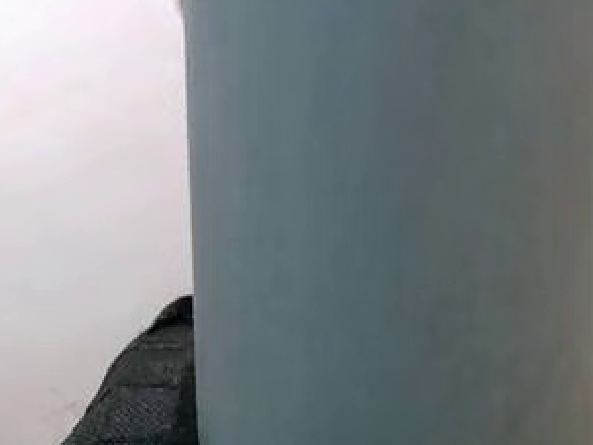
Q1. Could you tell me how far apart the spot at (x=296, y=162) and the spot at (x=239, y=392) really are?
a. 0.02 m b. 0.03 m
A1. a. 0.02 m

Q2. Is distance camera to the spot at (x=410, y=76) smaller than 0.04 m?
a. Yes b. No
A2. b. No

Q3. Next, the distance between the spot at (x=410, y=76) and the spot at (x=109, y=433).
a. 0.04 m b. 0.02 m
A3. a. 0.04 m

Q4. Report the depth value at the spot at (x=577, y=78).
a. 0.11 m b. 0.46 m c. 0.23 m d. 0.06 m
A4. d. 0.06 m

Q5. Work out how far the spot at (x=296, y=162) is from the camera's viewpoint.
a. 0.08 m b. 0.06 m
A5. b. 0.06 m

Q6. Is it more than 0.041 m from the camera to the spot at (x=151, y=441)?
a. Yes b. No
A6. a. Yes

